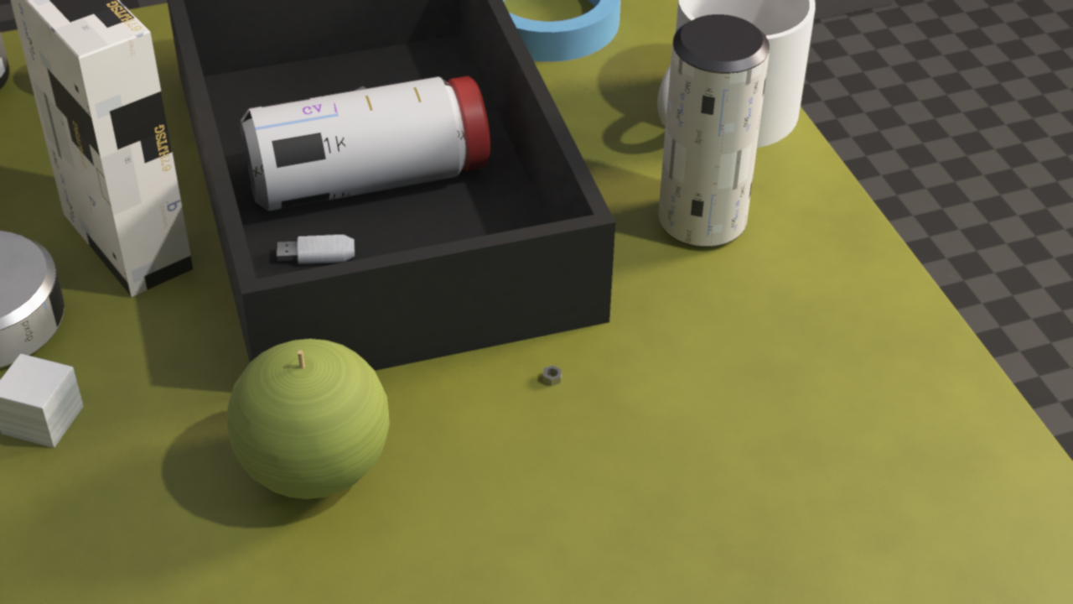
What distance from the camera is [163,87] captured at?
108.0 cm

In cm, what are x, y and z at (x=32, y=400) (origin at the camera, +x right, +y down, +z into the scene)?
(-25.7, 5.0, 83.6)

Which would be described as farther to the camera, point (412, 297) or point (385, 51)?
point (385, 51)

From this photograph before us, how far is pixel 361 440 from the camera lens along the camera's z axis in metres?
0.796

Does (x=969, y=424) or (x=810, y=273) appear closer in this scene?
(x=969, y=424)

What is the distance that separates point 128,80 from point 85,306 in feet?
0.492

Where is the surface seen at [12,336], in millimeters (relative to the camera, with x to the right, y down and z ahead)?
(-281, 19, 880)

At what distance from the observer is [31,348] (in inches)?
35.21

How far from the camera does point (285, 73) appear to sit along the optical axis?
1087 millimetres

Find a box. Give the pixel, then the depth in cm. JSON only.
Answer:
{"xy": [106, 135], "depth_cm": 85.9}

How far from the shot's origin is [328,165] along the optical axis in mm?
955

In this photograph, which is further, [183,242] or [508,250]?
[183,242]

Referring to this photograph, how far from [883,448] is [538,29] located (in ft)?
1.278

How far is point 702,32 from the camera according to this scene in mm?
899

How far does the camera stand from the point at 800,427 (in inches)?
34.27

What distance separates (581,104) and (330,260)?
219 mm

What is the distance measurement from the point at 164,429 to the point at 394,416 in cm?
12.1

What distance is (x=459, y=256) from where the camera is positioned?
85.7 centimetres

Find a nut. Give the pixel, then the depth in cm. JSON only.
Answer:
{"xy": [552, 372], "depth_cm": 89.4}
